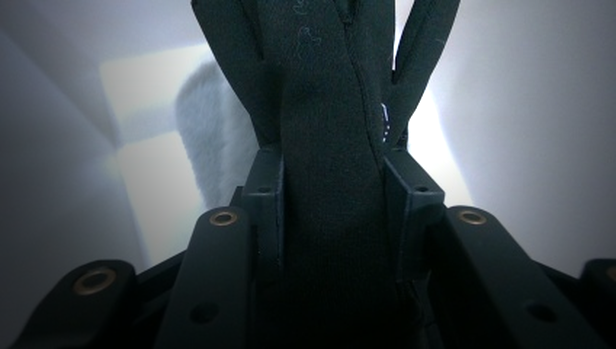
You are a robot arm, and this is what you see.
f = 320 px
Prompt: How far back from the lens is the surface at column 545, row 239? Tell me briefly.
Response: 21.1 centimetres from the camera.

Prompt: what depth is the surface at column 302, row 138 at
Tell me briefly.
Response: I'd say 9.1 centimetres.

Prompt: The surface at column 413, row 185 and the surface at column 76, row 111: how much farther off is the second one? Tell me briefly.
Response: Close to 11.5 centimetres.

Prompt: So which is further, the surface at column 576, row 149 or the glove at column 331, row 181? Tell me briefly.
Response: That would be the surface at column 576, row 149.

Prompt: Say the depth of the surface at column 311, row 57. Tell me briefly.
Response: Its depth is about 9.0 centimetres.

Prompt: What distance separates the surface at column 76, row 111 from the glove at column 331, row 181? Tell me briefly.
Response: Around 19.0 centimetres.

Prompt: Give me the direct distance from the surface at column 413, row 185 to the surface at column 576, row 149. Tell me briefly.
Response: I'd say 22.2 centimetres.

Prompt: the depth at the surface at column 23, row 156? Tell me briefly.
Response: Approximately 18.7 centimetres.

